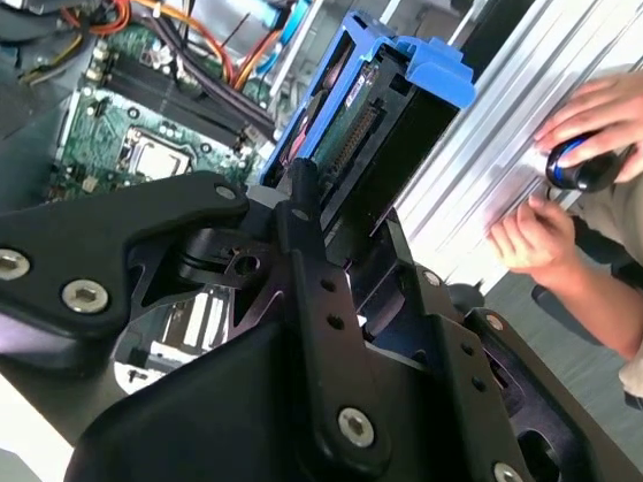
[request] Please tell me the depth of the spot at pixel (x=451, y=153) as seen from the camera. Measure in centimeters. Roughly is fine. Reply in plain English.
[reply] From the viewpoint of this photo, the spot at pixel (x=451, y=153) is 49 centimeters away.
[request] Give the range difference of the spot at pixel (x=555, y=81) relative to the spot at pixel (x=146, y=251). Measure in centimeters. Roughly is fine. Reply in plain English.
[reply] The additional distance from the camera to the spot at pixel (x=555, y=81), beyond the spot at pixel (x=146, y=251), is 36 centimeters.
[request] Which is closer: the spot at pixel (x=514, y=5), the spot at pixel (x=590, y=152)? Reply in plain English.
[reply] In the depth comparison of the spot at pixel (x=514, y=5) and the spot at pixel (x=590, y=152), the closer one is the spot at pixel (x=514, y=5).
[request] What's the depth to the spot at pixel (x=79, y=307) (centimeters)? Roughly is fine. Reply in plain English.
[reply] The distance from the camera to the spot at pixel (x=79, y=307) is 6 centimeters.
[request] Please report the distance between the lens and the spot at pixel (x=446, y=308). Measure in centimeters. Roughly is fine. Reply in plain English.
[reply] Relative to the camera, the spot at pixel (x=446, y=308) sits at a depth of 12 centimeters.
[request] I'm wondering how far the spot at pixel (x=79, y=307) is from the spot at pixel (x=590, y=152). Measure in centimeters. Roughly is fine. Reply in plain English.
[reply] distance from the spot at pixel (x=590, y=152) to the spot at pixel (x=79, y=307) is roughly 48 centimeters
